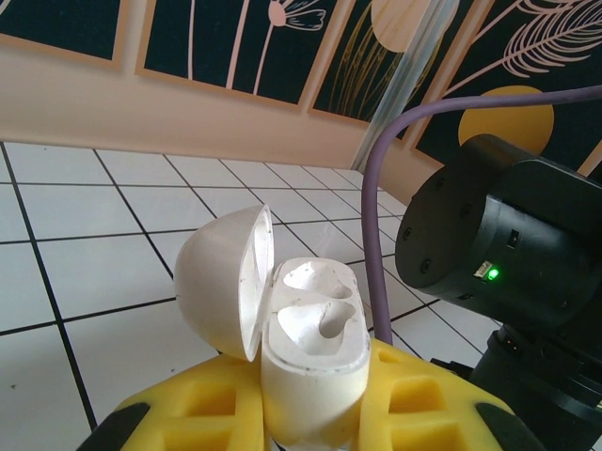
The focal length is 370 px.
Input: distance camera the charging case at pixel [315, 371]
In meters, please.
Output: The depth is 0.062 m.
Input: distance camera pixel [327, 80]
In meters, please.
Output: The depth is 0.756 m.
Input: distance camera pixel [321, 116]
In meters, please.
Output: The depth is 0.804 m.
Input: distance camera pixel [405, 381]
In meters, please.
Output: The depth is 0.070 m.
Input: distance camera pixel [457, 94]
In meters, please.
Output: The depth is 0.811 m.
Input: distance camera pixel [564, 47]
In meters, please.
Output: The depth is 0.670 m.
